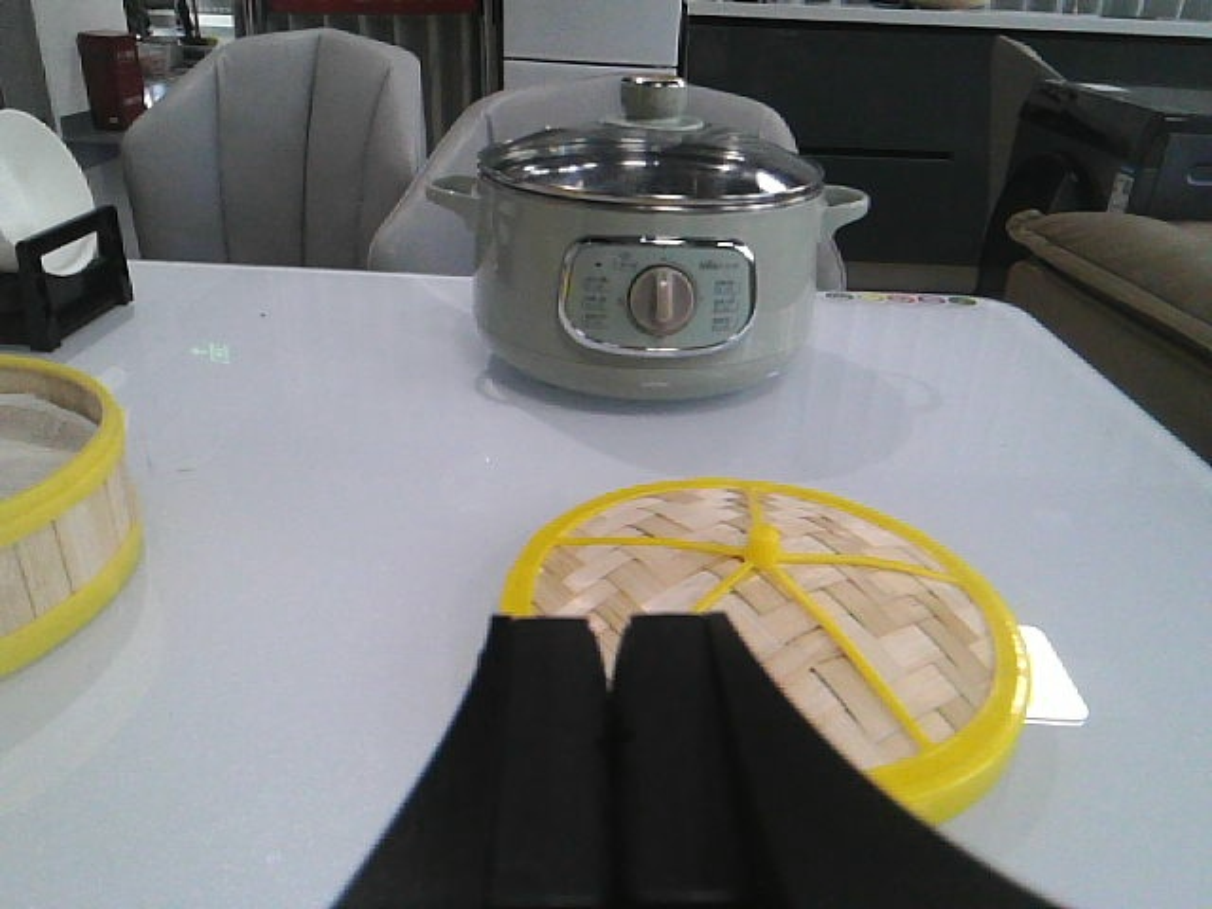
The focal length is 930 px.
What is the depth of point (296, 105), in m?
1.49
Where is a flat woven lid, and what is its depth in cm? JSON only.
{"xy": [796, 606], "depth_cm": 36.7}
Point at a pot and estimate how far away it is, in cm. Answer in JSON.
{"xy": [648, 266], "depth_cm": 55.0}
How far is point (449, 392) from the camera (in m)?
0.63
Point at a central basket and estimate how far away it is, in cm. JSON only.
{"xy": [57, 500], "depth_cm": 37.5}
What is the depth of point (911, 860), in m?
0.07
